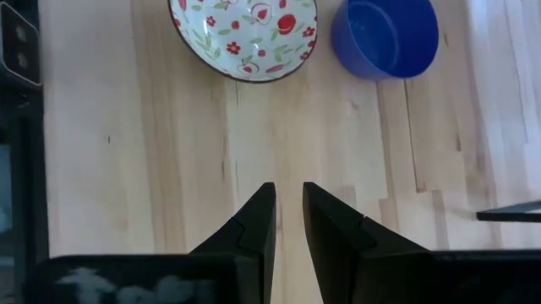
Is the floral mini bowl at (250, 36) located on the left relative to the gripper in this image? Yes
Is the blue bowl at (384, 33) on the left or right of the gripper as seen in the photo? Right for the blue bowl at (384, 33).
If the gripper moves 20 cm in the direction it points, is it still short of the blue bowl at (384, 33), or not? Yes
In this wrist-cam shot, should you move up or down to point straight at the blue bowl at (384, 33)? Up from the camera's view.
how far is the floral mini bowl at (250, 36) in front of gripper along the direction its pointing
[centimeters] 18.5 cm in the pointing direction.
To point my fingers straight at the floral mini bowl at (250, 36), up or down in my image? In the picture, up.
